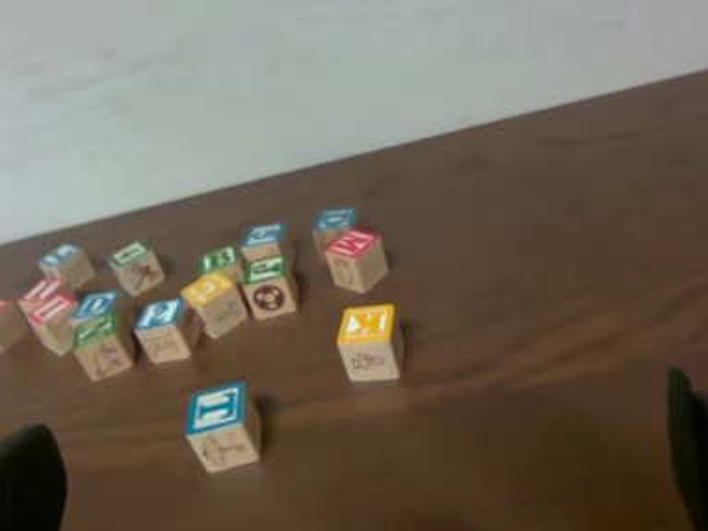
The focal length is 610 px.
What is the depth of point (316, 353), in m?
0.377
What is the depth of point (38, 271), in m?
0.576
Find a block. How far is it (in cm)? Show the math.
Position in the image: (225, 435)
Endpoints: (213, 388), (232, 467)
Size in the image = sqrt((232 - 213)^2 + (467 - 388)^2) = 81 px
Real size: about 4.2 cm
Distance from the camera = focal length * real size / size in the image = 610 * 4.2 / 81 = 31.6 cm
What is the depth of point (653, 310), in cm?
33.6
